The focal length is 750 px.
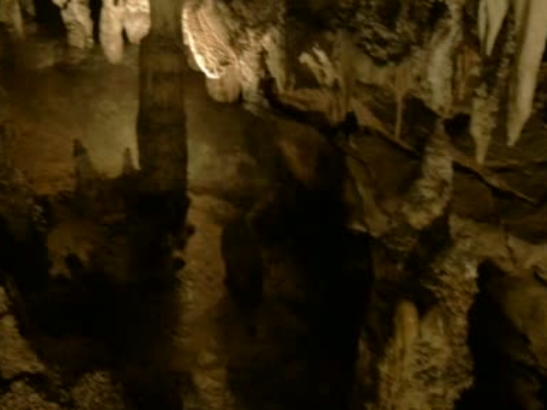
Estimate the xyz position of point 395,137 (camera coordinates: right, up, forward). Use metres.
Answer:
(0.85, 0.47, 5.25)

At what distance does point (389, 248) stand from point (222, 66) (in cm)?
254

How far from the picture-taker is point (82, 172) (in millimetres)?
6213

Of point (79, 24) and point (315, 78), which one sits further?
point (79, 24)

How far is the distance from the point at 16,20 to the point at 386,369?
13.9ft

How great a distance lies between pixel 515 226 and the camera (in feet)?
15.1

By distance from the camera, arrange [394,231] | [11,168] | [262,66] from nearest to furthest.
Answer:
[394,231] < [11,168] < [262,66]

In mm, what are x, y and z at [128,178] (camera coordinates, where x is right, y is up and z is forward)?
(-1233, 229, 6311)

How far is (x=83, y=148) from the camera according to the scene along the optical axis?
625cm

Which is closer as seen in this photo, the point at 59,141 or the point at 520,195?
the point at 520,195

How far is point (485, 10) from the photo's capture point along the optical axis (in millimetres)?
3791

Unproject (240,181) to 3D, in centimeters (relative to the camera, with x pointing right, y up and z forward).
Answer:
(-28, 21, 639)

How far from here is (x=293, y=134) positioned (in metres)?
6.40

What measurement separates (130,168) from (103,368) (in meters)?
2.31

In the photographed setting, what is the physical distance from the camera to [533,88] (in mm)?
3749

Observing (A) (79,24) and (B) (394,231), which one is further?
(A) (79,24)

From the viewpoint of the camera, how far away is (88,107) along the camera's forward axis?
6.36 metres

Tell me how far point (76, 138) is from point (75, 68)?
2.25ft

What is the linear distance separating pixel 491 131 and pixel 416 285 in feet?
3.38

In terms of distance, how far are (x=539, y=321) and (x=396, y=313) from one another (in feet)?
6.51

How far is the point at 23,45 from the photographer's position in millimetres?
6262

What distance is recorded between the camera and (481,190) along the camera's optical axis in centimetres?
481

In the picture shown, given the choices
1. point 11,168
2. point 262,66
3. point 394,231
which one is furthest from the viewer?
point 262,66
